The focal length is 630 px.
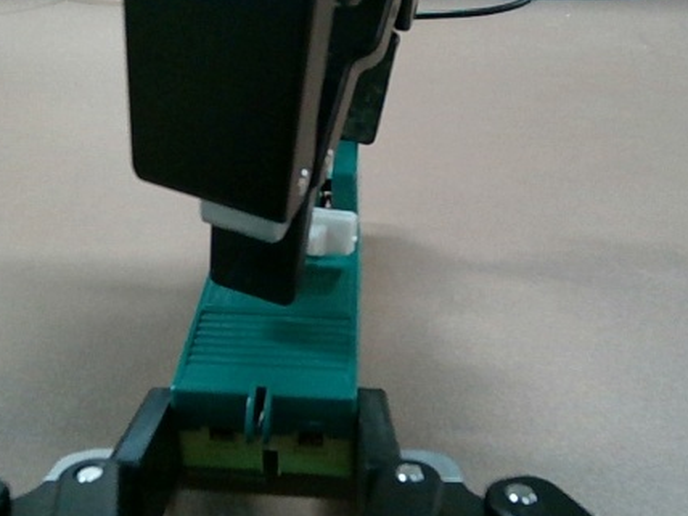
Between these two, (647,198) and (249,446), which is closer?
(249,446)

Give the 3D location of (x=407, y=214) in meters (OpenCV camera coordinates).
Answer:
(0.026, -0.019, 0.263)

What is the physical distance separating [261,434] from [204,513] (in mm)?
25

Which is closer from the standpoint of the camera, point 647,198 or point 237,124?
point 237,124

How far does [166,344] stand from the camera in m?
0.198

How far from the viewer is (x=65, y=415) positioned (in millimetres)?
174

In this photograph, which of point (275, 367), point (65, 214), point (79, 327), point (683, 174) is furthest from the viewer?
point (683, 174)

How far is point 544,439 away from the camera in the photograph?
0.171 m

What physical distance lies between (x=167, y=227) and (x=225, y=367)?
0.391 ft

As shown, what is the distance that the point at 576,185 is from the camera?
0.285 metres

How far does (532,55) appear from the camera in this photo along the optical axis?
0.441 meters

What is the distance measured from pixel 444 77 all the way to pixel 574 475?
0.293 m

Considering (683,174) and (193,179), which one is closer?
(193,179)

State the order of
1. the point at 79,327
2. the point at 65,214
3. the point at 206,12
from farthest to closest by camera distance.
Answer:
the point at 65,214 > the point at 79,327 > the point at 206,12

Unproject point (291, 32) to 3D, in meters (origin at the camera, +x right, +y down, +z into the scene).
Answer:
(-0.008, -0.035, 0.095)

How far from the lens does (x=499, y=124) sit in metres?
0.339

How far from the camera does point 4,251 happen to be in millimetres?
238

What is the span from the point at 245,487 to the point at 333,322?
0.046 metres

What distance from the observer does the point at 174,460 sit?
155 mm

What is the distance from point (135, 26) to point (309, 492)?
0.114 m

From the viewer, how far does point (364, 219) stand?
0.259 m

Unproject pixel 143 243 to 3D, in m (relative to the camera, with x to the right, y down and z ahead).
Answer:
(-0.080, -0.006, 0.244)

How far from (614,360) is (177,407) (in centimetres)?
13.1
